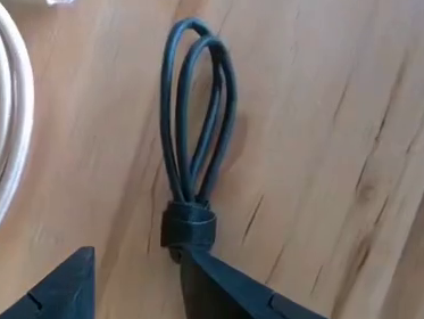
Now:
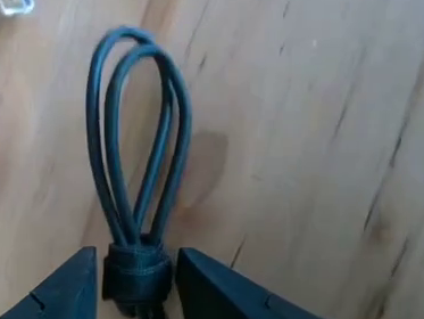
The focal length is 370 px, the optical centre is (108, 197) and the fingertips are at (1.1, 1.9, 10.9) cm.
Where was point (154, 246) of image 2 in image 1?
[203, 205]
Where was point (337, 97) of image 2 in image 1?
[336, 87]
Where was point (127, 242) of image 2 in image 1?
[185, 199]
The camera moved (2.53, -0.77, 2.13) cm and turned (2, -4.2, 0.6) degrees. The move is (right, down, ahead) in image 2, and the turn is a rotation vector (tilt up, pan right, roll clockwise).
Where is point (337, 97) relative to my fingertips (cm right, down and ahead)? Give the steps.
Match in image 1: (336, 87)
Lens distortion: small
Corrected for the turn = (336, 87) rotated by (-2, 4.2, -0.6) degrees = (371, 93)
Parallax in x = 371 - 337 = 34 px
Pixels from centre = 371 - 108 = 263 px
Depth = (focal length * move right - pixels from centre * move ahead) / parallax = (370 * 2.53 - 263 * 2.13) / 34 = (936.1 - 560.19) / 34 = 375.91 / 34 = 11.1 cm
Right of the camera = (x - centre x) * depth / focal length = (337 - 108) * 11.1 / 370 = 6.9 cm
Down from the camera = (y - centre y) * depth / focal length = (97 - 197) * 11.1 / 370 = -3.0 cm
Offset = (right, down, depth) - fingertips = (6.9, -3.0, 11.1) - (1.1, 1.9, 10.9) = (5.8, -4.9, 0.2) cm
If I closed now, would that point be between the fingertips? no
